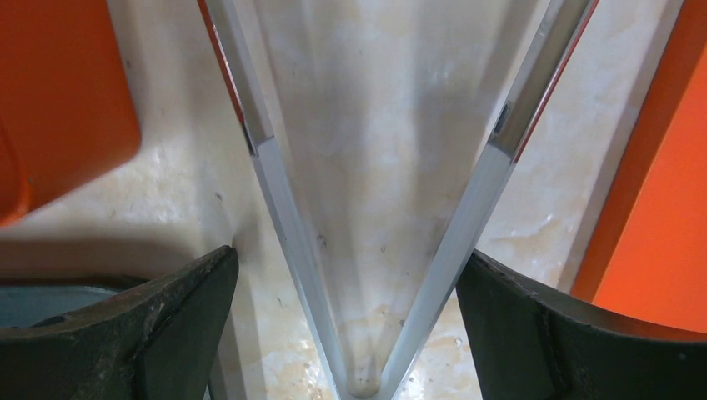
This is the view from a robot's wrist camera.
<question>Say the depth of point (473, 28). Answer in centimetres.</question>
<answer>Approximately 12 cm.</answer>
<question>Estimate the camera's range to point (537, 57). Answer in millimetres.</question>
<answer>Approximately 121 mm.</answer>
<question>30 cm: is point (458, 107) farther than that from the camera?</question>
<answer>Nope.</answer>
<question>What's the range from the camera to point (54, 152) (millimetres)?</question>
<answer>Approximately 93 mm.</answer>
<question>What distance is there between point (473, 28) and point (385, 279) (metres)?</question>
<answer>Approximately 0.10 m.</answer>
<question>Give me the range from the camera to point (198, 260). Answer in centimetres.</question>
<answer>Approximately 12 cm.</answer>
